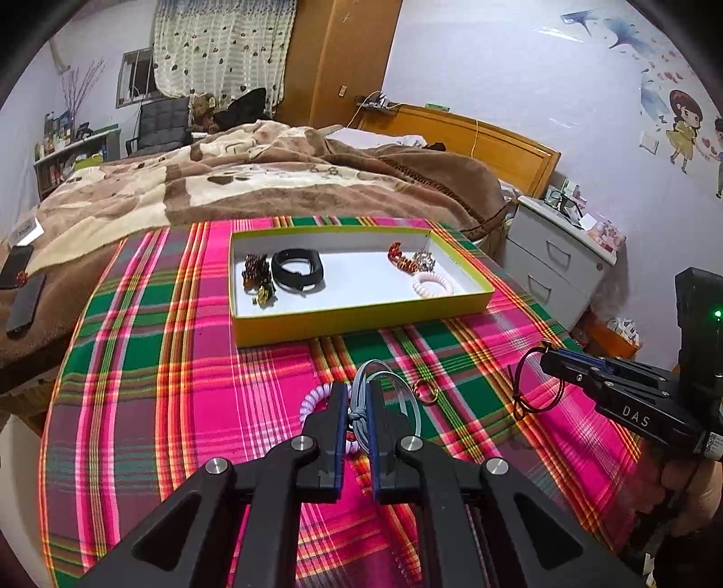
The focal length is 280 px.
Q: Tell me how far into the scene pixel 238,115 sits, measured from the camera.
A: Around 170.5 cm.
Q: What's the depth to pixel 153,225?
A: Around 44.9 cm.
Q: Give me the direct distance from pixel 582,406 to pixel 473,226.
A: Around 68.4 cm.
Q: Tell me how far into the scene pixel 365,100 sits, measured from the camera.
A: Around 157.9 cm.
